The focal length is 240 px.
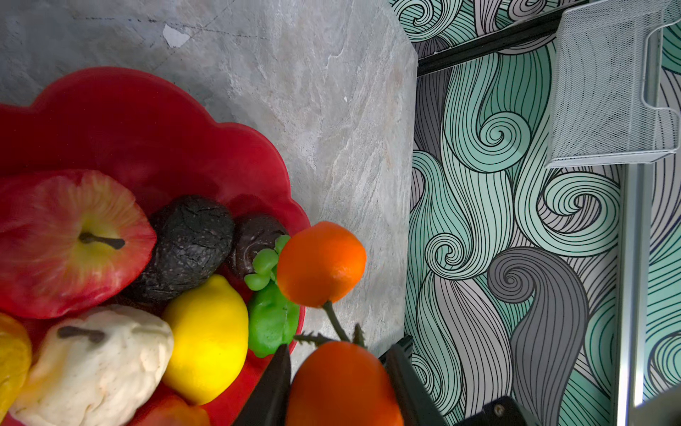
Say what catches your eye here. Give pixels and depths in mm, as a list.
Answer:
- apple (62, 239): 102 mm

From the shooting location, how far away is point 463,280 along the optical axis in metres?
0.623

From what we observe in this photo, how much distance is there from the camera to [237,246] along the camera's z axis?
0.195 m

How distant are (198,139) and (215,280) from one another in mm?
102

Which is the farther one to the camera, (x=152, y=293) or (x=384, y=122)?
(x=384, y=122)

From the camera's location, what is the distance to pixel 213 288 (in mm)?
183

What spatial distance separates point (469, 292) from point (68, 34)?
747mm

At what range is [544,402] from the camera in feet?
1.706

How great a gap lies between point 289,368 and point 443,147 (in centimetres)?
70.6

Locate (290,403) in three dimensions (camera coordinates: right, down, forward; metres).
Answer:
(-0.012, 0.048, 0.066)

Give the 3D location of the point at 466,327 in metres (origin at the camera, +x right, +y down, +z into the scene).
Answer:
(0.336, 0.261, 0.614)

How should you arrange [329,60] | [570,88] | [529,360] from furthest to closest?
[529,360] > [570,88] > [329,60]

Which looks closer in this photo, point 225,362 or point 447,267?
point 225,362

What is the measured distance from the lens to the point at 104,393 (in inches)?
4.53

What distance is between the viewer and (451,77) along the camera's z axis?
66.1cm

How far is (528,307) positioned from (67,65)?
0.777 metres

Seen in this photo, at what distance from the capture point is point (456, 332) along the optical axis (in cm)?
62.7

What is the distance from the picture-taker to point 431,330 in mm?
662
